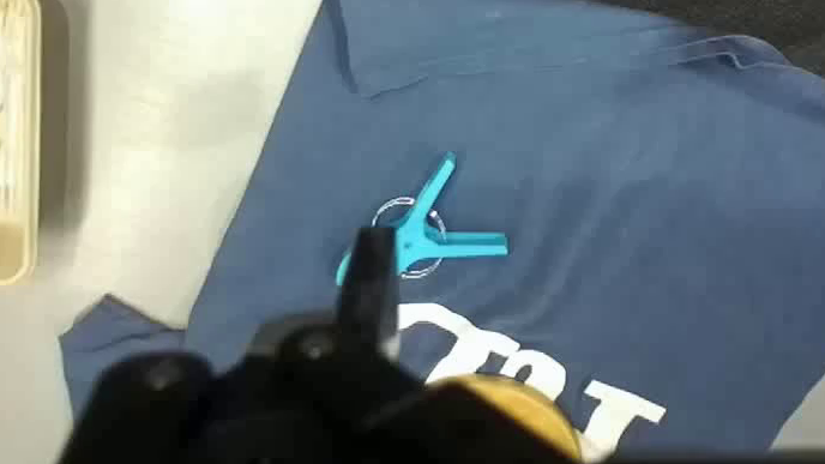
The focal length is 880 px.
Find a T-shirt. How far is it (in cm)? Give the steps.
Position in the image: (688, 181)
Opposite edges: (541, 391), (630, 11)
Apparent size = sqrt((630 - 541)^2 + (391 - 11)^2) = 390 px
True size ≈ 29.1 cm
Distance from the camera = focal length * true size / apparent size = 880 * 29.1 / 390 = 65.7 cm
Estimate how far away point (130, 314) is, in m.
0.666
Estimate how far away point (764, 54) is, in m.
0.583
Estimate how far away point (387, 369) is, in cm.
11.1
